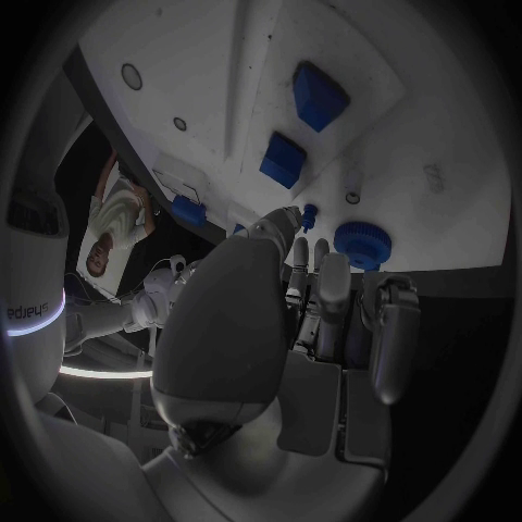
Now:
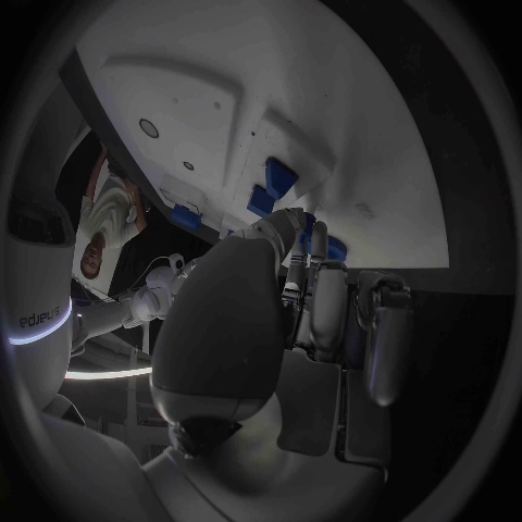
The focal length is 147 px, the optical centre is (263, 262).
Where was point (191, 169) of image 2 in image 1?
[184, 128]
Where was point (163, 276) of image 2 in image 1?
[161, 280]
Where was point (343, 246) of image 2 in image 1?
[387, 237]
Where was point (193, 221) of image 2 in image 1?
[195, 215]
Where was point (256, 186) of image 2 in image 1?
[274, 135]
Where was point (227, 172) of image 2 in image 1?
[232, 125]
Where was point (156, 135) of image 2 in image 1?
[139, 85]
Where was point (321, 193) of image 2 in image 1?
[375, 145]
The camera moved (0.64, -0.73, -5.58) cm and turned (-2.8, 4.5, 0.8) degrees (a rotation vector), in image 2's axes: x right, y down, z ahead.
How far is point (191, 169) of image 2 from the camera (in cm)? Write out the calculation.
Match in image 1: (184, 128)
Lens distortion: too large to triangulate
Depth ≈ 13.2 cm
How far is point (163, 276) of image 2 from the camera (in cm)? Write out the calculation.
Match in image 1: (161, 280)
Lens distortion: too large to triangulate
Depth ≈ 31.0 cm
